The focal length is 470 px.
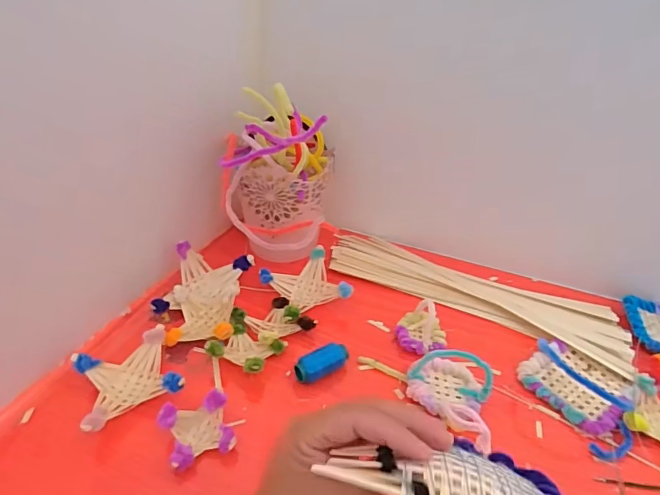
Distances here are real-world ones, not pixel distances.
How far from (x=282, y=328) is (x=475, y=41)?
0.46m

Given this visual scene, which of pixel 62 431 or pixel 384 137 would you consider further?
pixel 384 137

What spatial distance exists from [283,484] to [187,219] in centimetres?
40.9

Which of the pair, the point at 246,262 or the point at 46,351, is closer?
the point at 46,351

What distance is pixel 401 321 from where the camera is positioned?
0.52 meters

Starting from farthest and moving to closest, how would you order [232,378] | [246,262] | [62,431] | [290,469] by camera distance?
[246,262], [232,378], [62,431], [290,469]

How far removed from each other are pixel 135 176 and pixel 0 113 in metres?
0.16

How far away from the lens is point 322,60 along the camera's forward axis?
666mm

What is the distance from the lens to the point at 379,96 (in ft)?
2.21

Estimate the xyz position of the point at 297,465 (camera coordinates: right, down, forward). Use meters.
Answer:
(-0.019, 0.126, 0.270)

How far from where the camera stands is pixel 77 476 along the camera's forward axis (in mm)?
377

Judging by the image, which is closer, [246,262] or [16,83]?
[16,83]

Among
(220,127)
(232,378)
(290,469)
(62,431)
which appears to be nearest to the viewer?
(290,469)

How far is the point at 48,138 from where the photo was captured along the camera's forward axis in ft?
1.48

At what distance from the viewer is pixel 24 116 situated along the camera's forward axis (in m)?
0.42

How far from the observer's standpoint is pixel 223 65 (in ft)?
2.02

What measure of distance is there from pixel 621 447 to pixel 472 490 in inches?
10.33

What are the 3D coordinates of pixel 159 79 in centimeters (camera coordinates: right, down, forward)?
(-20.4, -20.1, 55.9)

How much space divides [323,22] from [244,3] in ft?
0.37

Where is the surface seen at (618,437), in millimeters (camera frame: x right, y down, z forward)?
(260, 172, 424)

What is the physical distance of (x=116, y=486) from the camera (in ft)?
1.23

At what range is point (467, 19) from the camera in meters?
0.64

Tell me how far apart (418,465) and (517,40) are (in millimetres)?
571
